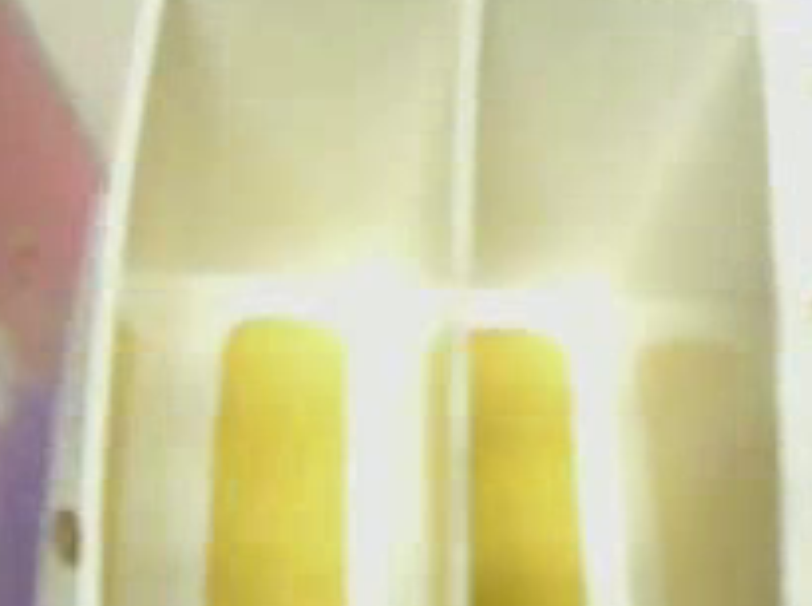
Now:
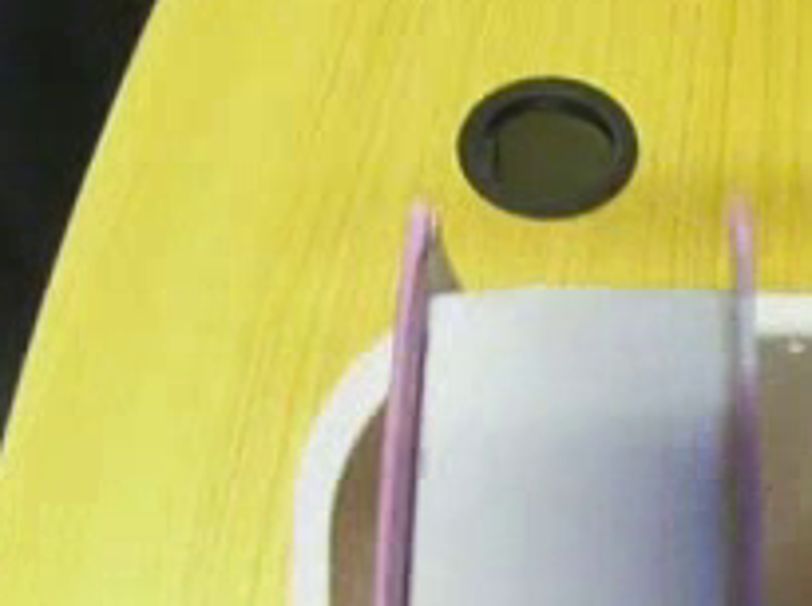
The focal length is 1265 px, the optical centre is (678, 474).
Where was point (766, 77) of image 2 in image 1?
out of view
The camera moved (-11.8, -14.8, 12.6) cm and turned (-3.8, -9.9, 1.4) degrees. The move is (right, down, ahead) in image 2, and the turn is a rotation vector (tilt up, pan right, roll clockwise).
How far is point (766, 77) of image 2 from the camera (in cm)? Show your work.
Same point in image 1: out of view, so can't triangulate
Depth ≈ 37.6 cm
